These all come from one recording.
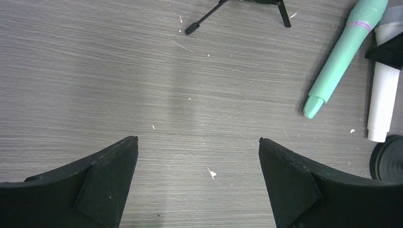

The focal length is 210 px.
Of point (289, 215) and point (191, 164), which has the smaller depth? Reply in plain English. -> Point (289, 215), I think.
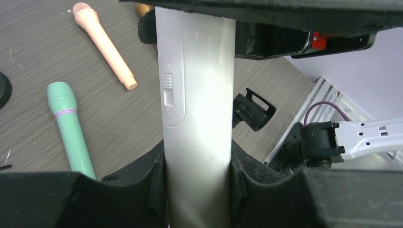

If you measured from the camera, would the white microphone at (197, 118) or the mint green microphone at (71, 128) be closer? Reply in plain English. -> Closer: the white microphone
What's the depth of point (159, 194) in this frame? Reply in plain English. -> The depth is 9.4 centimeters.
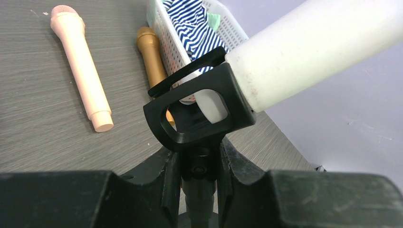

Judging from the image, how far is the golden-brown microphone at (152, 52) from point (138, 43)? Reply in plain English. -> The distance is about 4.3 centimeters.
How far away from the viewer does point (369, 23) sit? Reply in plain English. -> The camera is 6.8 centimeters from point (369, 23).
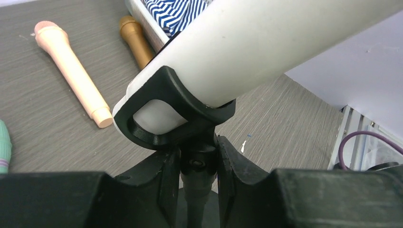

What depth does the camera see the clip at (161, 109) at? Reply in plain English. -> That's 8.5 centimeters.
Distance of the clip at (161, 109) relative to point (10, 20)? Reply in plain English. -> Around 50.6 centimeters.
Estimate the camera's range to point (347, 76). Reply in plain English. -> I'd estimate 49.7 centimeters.
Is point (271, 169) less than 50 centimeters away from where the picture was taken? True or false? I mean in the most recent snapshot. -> true
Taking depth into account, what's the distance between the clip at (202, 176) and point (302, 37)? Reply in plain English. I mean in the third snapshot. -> That's roughly 8.5 centimeters.
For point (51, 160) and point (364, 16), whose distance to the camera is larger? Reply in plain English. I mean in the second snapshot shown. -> Point (51, 160) is further.
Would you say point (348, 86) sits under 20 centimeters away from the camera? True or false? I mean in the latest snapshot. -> false
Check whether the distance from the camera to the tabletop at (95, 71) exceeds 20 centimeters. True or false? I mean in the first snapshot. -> true
